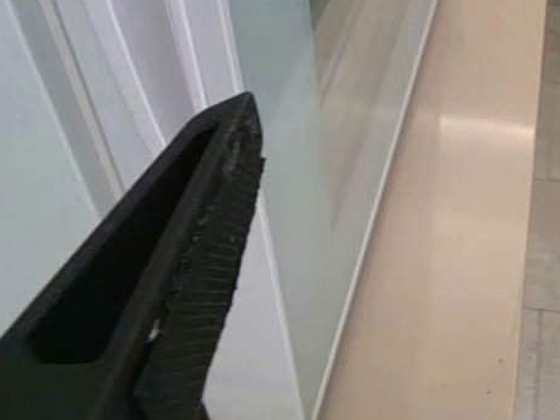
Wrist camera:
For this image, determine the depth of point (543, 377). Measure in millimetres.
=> About 1316mm.
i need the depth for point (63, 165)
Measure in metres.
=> 0.229m or so.
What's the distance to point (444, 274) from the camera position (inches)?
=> 16.3in, roughly.
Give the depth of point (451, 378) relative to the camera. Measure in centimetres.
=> 37.5cm.
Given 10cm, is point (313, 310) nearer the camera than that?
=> No.
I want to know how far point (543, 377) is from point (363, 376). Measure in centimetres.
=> ~103.9cm
